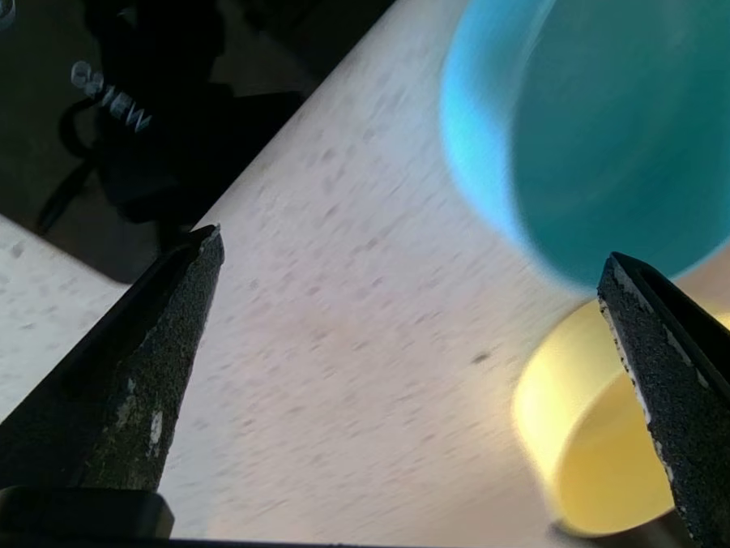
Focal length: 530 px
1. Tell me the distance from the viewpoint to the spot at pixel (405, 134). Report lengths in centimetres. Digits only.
17
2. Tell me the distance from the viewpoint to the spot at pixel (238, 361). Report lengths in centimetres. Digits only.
19
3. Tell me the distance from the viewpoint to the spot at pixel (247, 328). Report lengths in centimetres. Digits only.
18
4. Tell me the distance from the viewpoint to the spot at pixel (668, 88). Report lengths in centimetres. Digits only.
19
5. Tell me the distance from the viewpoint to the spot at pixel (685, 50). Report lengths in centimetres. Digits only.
18
